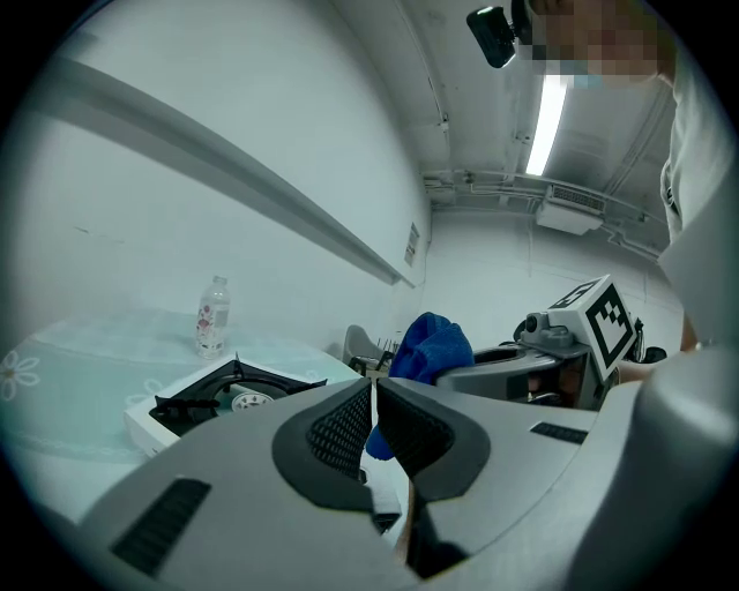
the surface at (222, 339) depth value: 1.3 feet
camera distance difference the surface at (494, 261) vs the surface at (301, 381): 7.0 feet
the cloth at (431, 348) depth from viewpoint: 0.4 feet
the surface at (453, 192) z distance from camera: 8.0 feet
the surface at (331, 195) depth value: 3.2 feet
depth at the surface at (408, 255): 7.6 feet
